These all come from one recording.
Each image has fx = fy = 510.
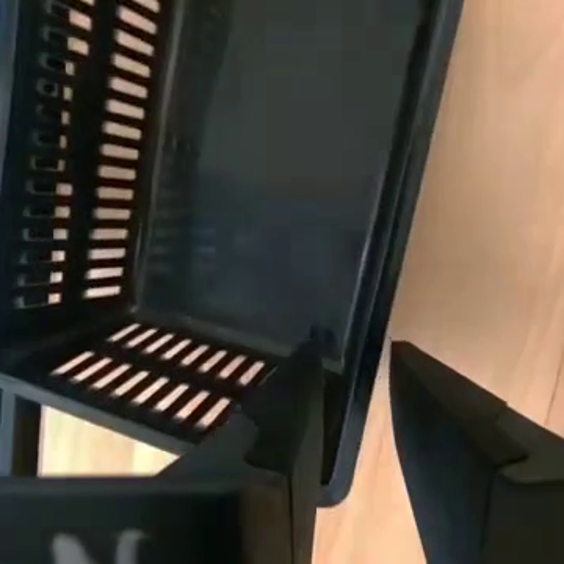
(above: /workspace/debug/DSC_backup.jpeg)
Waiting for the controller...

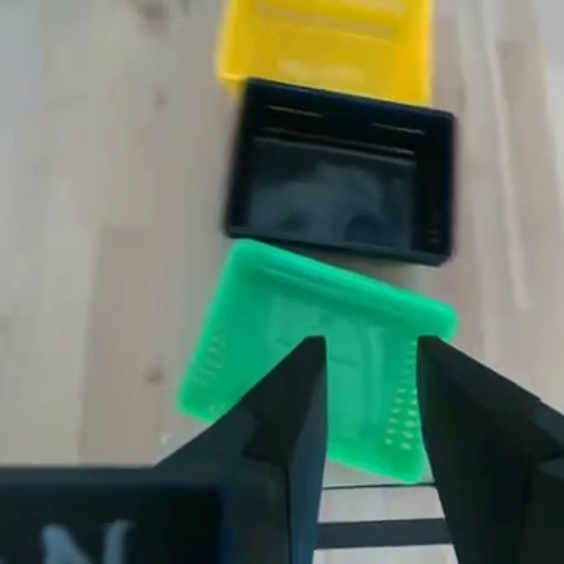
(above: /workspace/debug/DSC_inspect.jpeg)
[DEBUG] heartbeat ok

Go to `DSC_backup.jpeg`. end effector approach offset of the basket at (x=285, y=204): 2.4 inches
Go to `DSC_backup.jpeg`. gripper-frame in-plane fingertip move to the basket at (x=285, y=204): Left by 0.8 inches and up by 0.8 inches
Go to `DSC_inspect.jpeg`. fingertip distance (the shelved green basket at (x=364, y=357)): 10.1 inches
